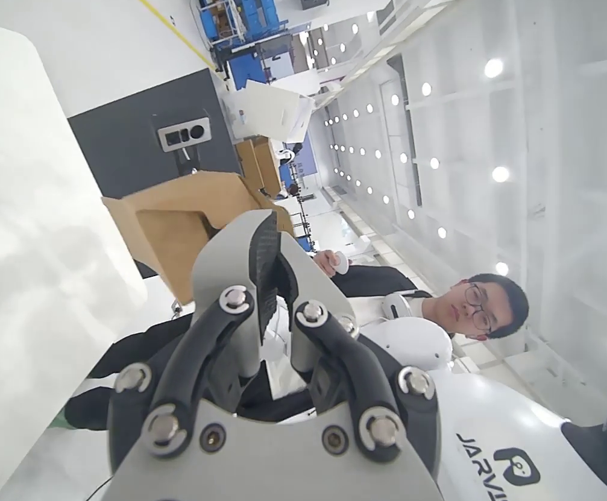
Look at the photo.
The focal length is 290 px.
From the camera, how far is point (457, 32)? Around 3967mm.
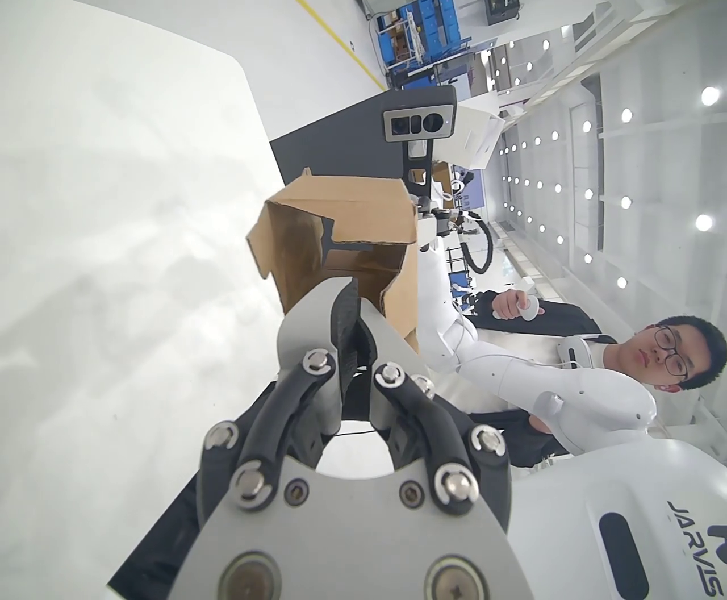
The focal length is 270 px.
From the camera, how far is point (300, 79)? Around 2149mm.
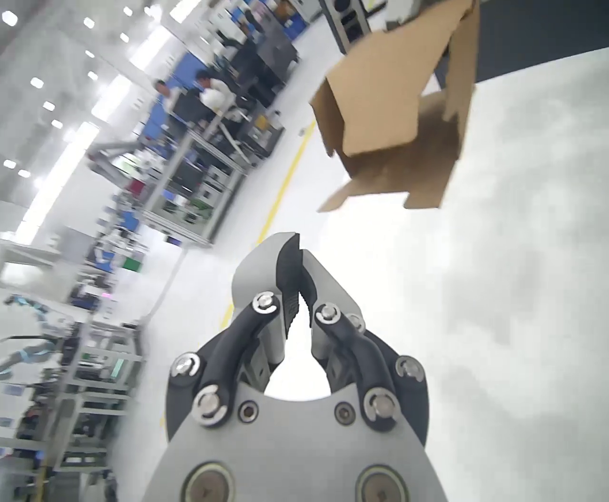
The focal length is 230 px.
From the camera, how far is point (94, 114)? Around 4809mm.
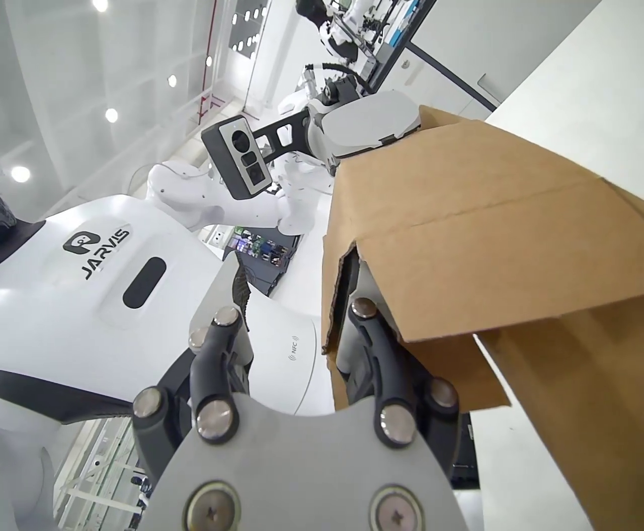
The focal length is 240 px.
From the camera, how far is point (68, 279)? Around 238mm.
